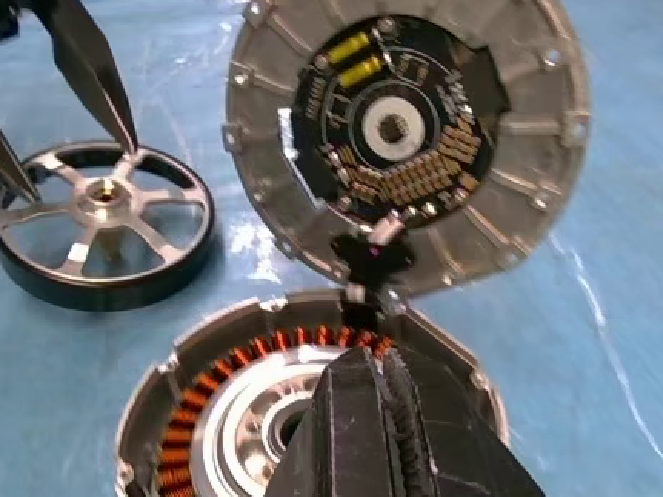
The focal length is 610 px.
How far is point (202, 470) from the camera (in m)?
0.15
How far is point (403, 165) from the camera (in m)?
0.16
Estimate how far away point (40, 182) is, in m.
0.26
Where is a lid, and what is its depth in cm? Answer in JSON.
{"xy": [409, 82], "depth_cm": 14.7}
